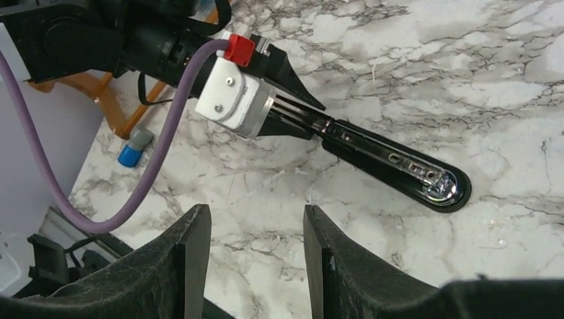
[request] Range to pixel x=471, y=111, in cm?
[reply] Looks like 36.2 cm.
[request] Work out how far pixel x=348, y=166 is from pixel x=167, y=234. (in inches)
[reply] 12.6 in or so.
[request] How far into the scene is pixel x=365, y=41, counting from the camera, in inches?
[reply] Approximately 18.0 in.
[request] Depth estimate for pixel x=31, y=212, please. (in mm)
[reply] It's roughly 734 mm from the lens.
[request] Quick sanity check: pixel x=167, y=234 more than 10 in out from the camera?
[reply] No
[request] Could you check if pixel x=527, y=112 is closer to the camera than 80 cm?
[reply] Yes
